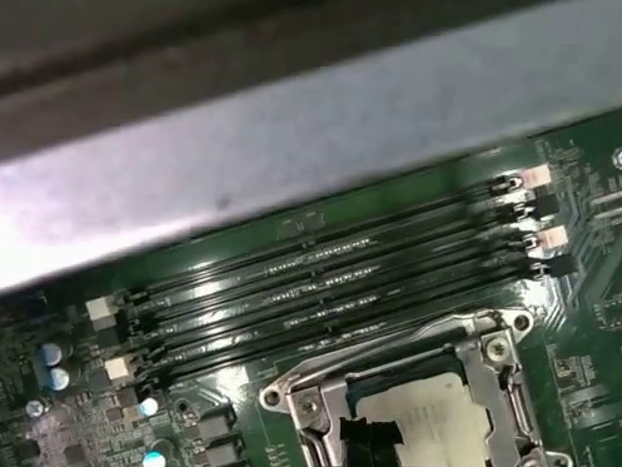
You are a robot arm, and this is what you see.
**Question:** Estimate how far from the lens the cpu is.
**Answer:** 170 millimeters

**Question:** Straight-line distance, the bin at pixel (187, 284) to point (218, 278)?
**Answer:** bin not found

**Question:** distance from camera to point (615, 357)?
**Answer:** 176 millimeters

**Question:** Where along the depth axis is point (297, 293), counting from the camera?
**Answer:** 178 millimeters

